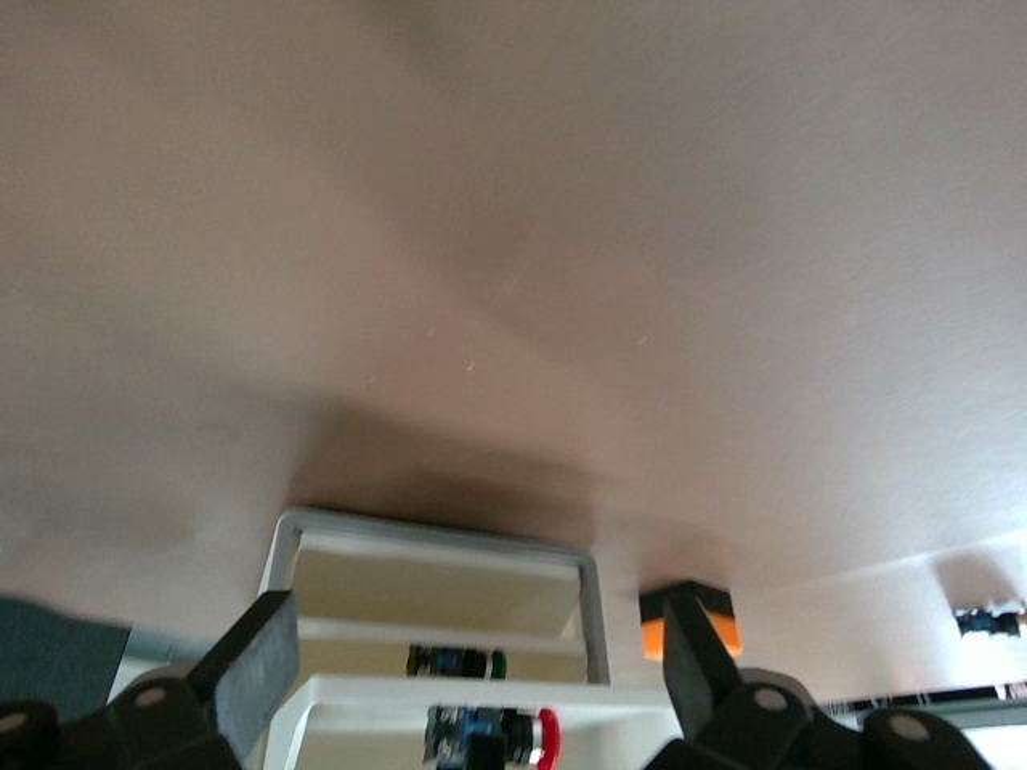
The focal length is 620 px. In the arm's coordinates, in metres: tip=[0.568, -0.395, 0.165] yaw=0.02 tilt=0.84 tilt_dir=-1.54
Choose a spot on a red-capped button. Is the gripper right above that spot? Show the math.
Red-capped button: at (490, 737)
Where the gripper would land: (486, 217)
Error right in the picture ≈ -0.010 m
Error up in the picture ≈ -0.241 m
Picture right, in the arm's axes = (cos(yaw), sin(yaw)) = (cos(0.02), sin(0.02)) = (1.000, 0.020)
Picture up, in the arm's axes = (-sin(yaw), cos(yaw)) = (-0.020, 1.000)
Move = error right × picture right + error up × picture up = -0.010 × (1.000, 0.020) + (-0.241) × (-0.020, 1.000) = (-0.005, -0.241) m
Target = tip + move = (0.568, -0.395) + (-0.005, -0.241) = (0.563, -0.636) m
Distance to move = √((-0.005)² + (-0.241)²) = 0.241 m
Lined up (within 0.02 m)? 0.241 ≥ 0.02, so no
